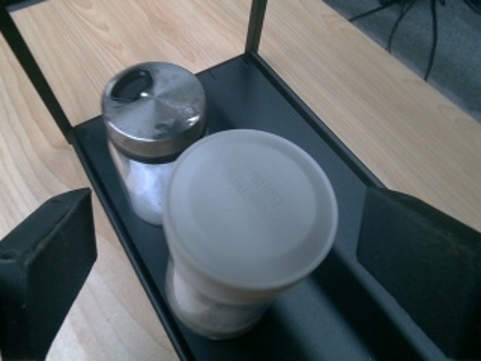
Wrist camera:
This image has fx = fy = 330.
Width across the metal lid located at (154,100), please.
a: 1.9 inches b: 4.0 inches c: 8.4 inches d: 0.9 inches
a
From this photo, how wide is the round white lid located at (251,203)?
a: 4.0 inches b: 1.1 inches c: 2.1 inches d: 0.6 inches
c
How far away does the round white lid located at (251,203) sit from the point where this was shot?
a: 4.0 inches b: 7.1 inches
a
What's the range from the camera to the metal lid located at (154,100)?
a: 51.6 inches b: 12.8 inches c: 25.7 inches d: 6.4 inches
d
what is distance between the round white lid located at (251,203) and the metal lid located at (154,100)
a: 3.4 inches b: 4.8 inches c: 2.4 inches
a
